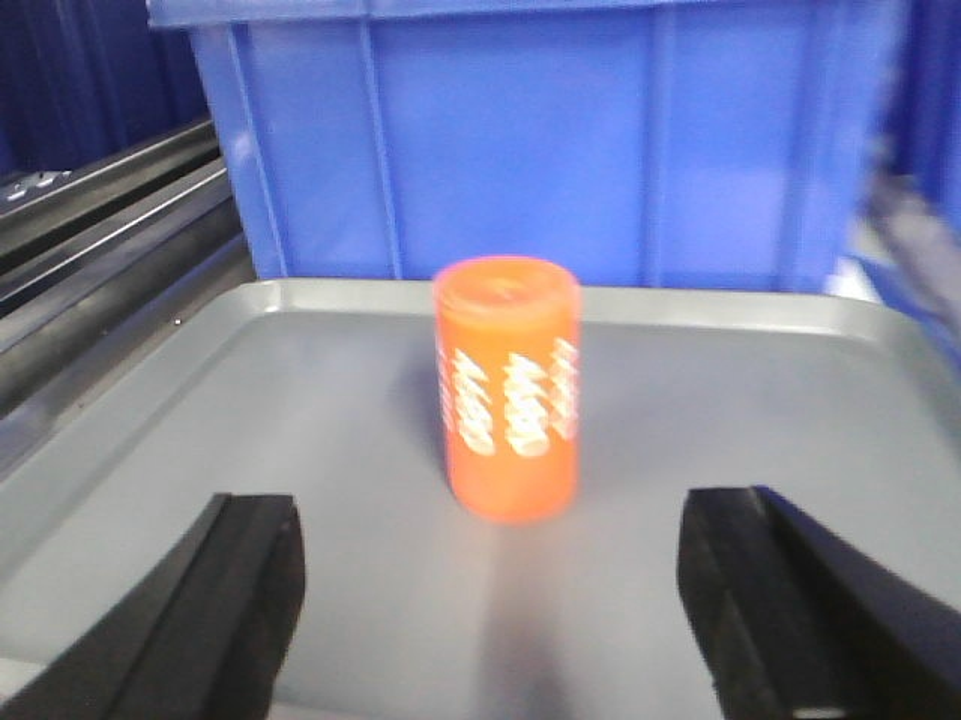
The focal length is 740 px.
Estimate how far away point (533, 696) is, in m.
0.206
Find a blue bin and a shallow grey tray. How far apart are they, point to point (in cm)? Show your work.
Blue bin: at (601, 137), depth ≈ 36.0 cm
Shallow grey tray: at (302, 389), depth ≈ 34.8 cm
Offset in the image plane ≈ 18.6 cm
Depth offset = 36.0 - 34.8 = 1.2 cm
Total distance = √(offset in the image plane² + depth offset²) = √(18.6² + 1.2²) = 18.6 cm
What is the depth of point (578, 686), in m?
0.207
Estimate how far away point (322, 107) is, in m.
0.371
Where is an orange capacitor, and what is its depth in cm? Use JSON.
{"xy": [508, 389], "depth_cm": 23.7}
